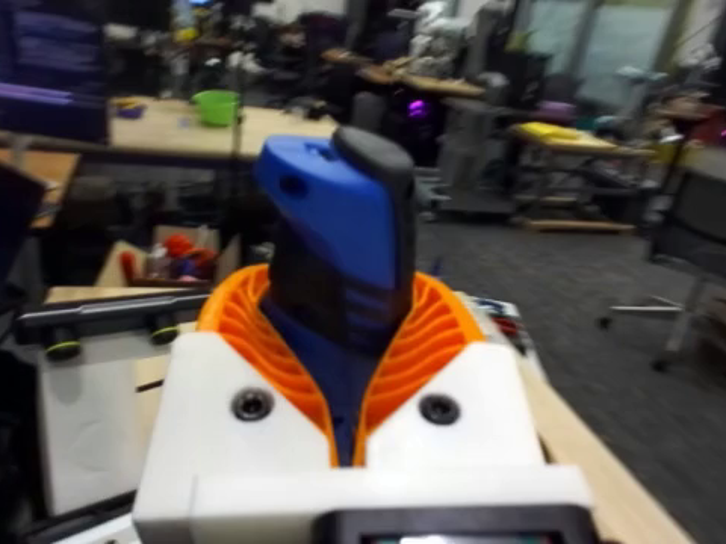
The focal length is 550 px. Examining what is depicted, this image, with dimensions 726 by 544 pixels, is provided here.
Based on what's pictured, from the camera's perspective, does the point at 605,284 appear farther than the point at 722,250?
Yes

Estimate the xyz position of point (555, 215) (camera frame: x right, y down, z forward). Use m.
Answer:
(1.631, -0.485, 4.811)

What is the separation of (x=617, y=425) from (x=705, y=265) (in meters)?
0.86

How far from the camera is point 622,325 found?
3.36m

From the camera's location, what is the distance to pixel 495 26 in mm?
4422

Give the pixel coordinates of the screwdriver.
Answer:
(338, 241)

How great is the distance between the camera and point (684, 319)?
120.71 inches

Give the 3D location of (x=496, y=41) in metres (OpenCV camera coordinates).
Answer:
(1.068, -1.856, 4.490)

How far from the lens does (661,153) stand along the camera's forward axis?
4412 millimetres

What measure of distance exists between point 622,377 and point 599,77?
360.5 centimetres

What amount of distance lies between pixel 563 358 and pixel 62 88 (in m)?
2.50

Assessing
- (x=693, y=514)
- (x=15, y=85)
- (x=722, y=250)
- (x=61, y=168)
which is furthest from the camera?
(x=722, y=250)

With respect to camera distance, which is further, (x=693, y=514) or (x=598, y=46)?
(x=598, y=46)

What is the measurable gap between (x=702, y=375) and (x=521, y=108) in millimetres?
2566

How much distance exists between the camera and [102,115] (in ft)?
4.30

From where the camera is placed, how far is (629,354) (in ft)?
10.00

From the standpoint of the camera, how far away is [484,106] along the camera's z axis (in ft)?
14.36

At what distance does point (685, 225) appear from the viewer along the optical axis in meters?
2.69
